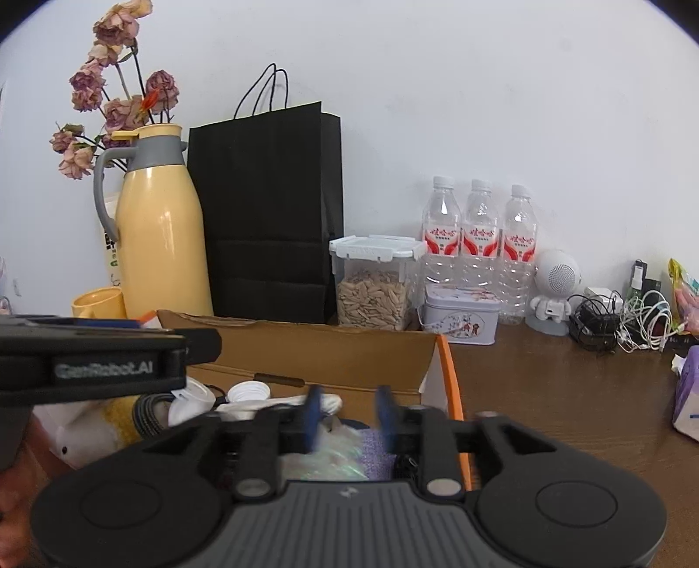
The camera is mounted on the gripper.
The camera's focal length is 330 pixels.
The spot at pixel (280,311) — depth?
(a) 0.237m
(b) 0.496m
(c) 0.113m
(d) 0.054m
b
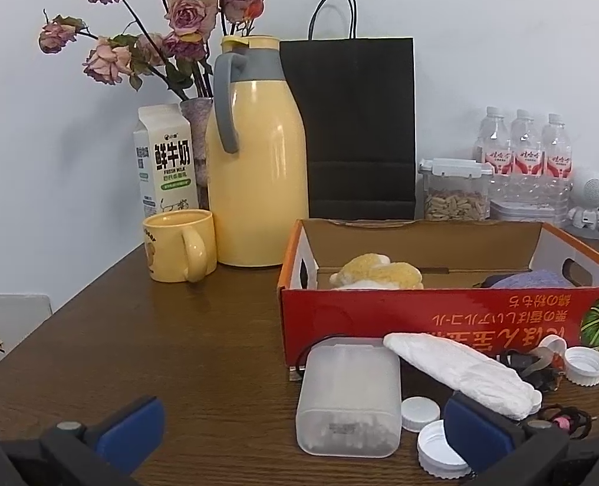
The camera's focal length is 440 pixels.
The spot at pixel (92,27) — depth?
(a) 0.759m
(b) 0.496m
a
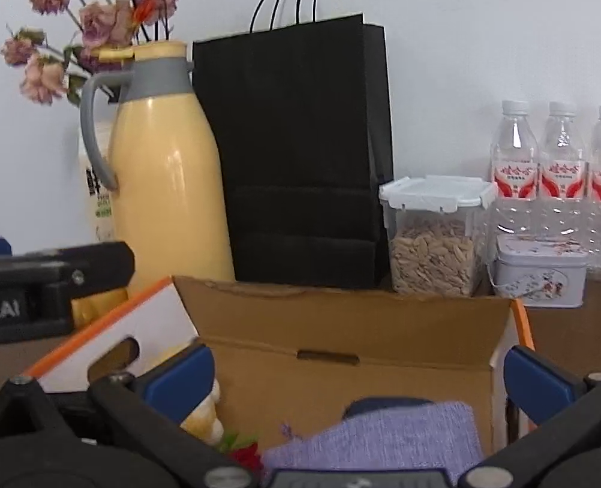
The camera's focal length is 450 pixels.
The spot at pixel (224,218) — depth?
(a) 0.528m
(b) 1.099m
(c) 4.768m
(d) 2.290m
a
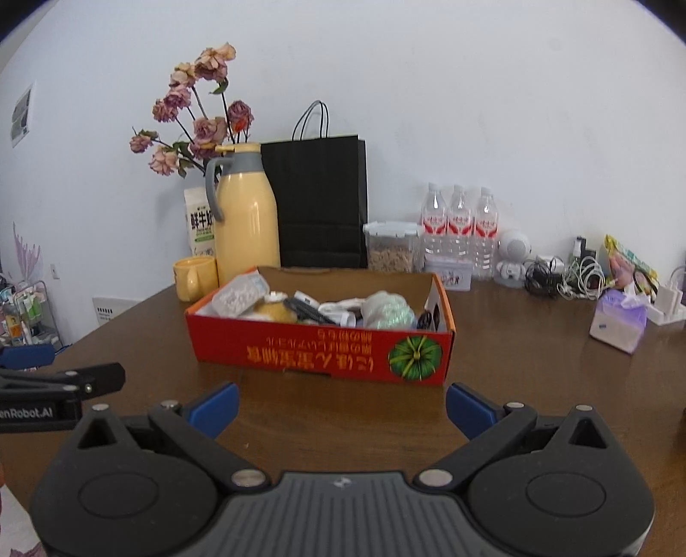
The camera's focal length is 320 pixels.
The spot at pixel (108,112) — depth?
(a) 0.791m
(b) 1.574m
a
